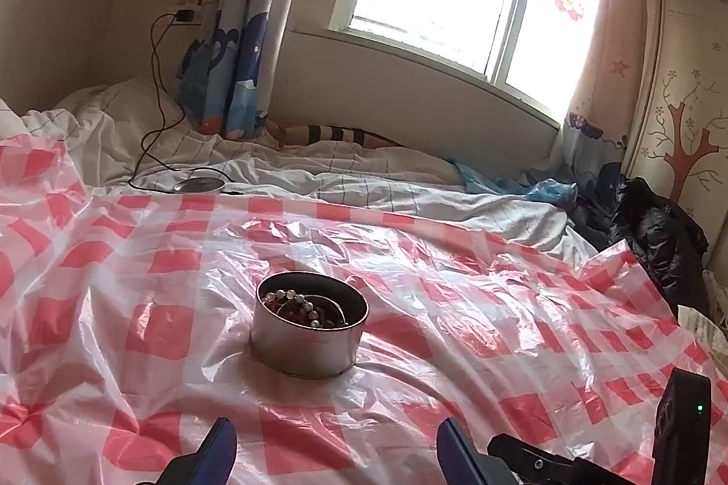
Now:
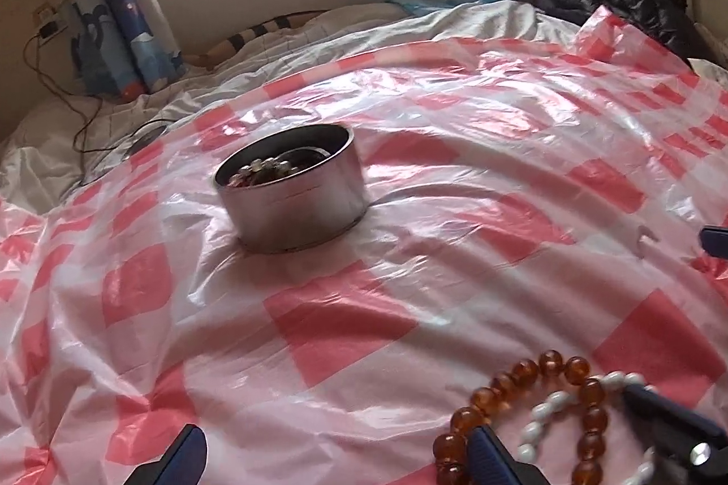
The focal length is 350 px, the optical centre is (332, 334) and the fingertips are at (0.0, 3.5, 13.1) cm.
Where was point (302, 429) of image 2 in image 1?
out of view
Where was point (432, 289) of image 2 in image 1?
[371, 446]
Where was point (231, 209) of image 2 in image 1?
[256, 318]
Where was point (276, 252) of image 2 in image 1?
[276, 369]
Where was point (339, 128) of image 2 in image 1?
[360, 296]
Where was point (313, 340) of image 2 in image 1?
[282, 446]
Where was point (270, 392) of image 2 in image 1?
[242, 466]
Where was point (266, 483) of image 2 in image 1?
out of view
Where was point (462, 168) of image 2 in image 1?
[430, 366]
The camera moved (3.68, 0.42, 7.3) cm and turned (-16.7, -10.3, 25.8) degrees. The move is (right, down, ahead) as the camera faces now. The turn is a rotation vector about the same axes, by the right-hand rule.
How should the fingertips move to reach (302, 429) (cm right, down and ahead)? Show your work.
Same point in image 1: out of view, so can't triangulate
Depth by eye ≈ 13.3 cm
Right of the camera = (x - centre x) · depth / focal length = (302 - 332) · 13.3 / 350 = -1.1 cm
Down from the camera = (y - centre y) · depth / focal length = (429 - 334) · 13.3 / 350 = 3.6 cm
Offset = (right, down, depth) - fingertips = (-1.1, 3.6, 13.3) - (0.0, 3.5, 13.1) = (-1.1, 0.1, 0.2) cm
Between the fingers? yes
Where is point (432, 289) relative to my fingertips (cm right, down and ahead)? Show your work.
Same point in image 1: (371, 446)
Lens distortion: too large to triangulate
Depth by eye ≈ 15.7 cm
Right of the camera = (x - centre x) · depth / focal length = (432 - 332) · 15.7 / 350 = 4.5 cm
Down from the camera = (y - centre y) · depth / focal length = (289 - 334) · 15.7 / 350 = -2.0 cm
Offset = (right, down, depth) - fingertips = (4.5, -2.0, 15.7) - (0.0, 3.5, 13.1) = (4.5, -5.5, 2.6) cm
Between the fingers? no
